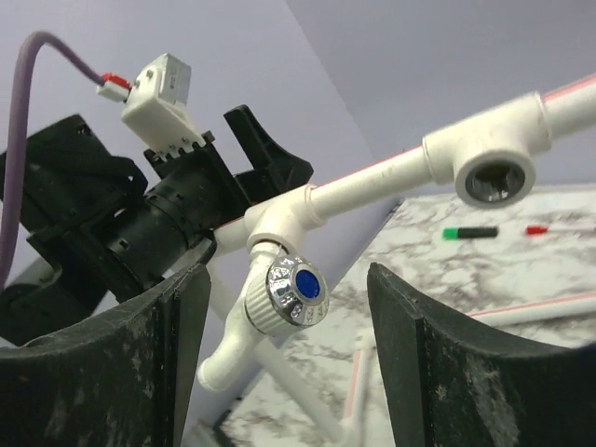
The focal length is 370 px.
how much to nudge the hand left or right for the white pipe socket near (482, 153)
Use cm.

right: 9.6 centimeters

